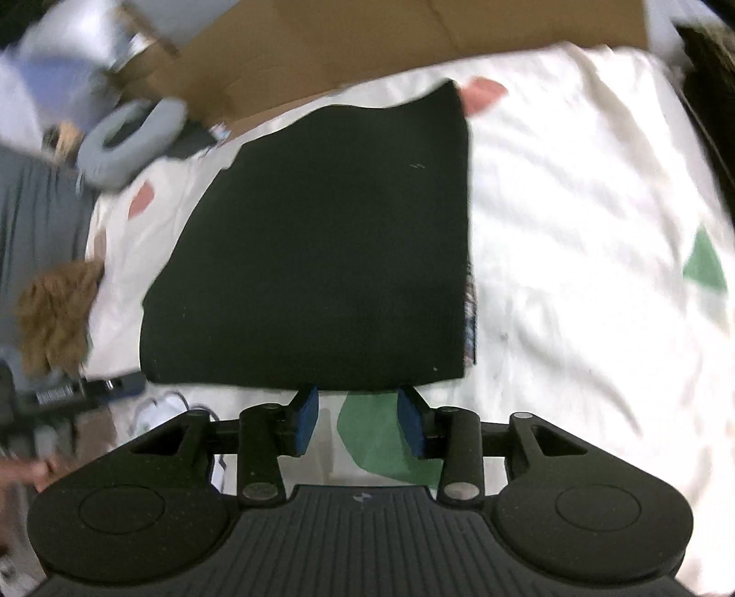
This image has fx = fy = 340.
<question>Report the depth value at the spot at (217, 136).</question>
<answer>approx. 24.2 in</answer>
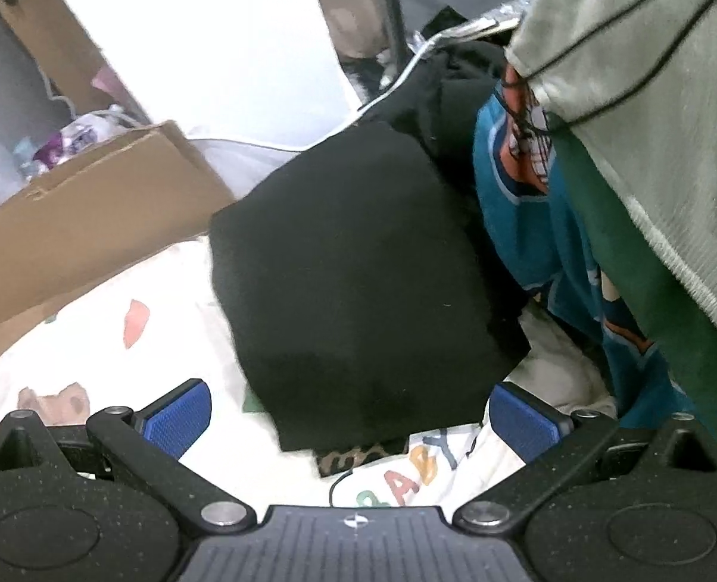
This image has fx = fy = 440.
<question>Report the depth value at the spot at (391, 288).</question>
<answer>approx. 18.0 in</answer>
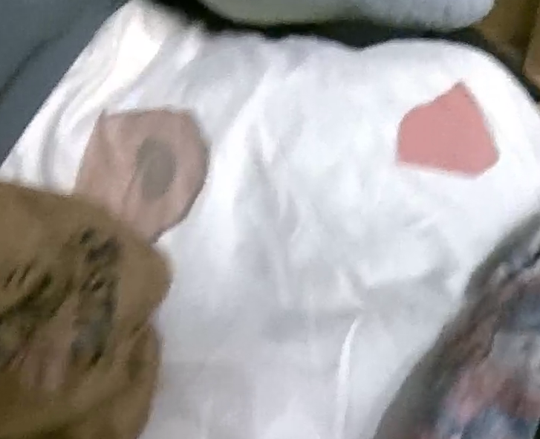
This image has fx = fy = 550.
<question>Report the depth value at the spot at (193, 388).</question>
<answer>approx. 8.9 in</answer>
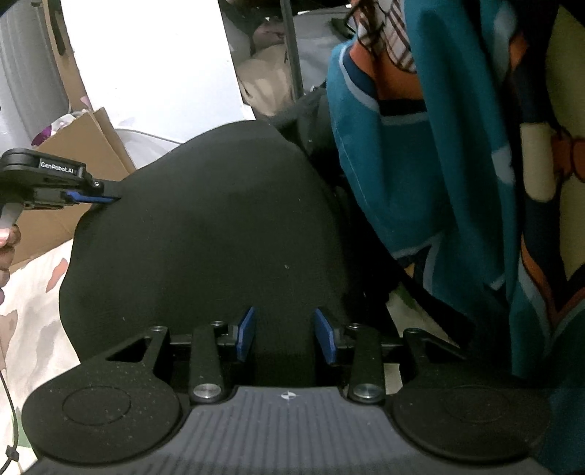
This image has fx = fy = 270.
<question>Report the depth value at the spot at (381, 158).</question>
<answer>approx. 7.0 in</answer>
